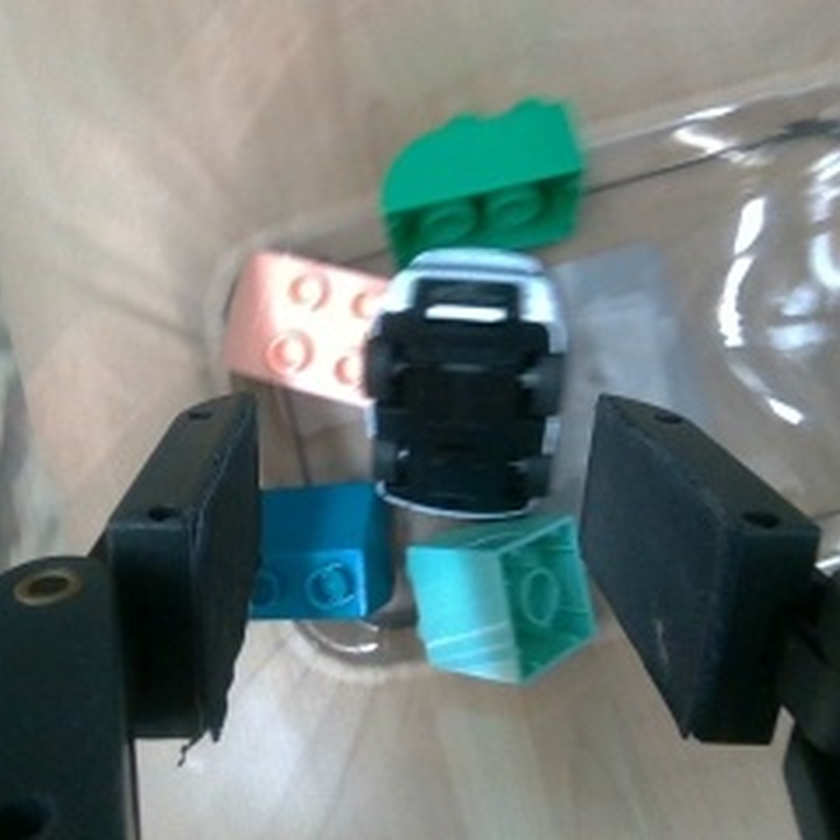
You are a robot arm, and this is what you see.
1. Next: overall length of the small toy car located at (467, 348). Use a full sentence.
At its longest, the small toy car located at (467, 348) measures roughly 6.1 cm.
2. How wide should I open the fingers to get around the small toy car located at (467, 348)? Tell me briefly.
The small toy car located at (467, 348) measures 4.2 cm across.
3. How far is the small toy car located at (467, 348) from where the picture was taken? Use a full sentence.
The distance between the camera and the small toy car located at (467, 348) comes out to 15.9 cm.
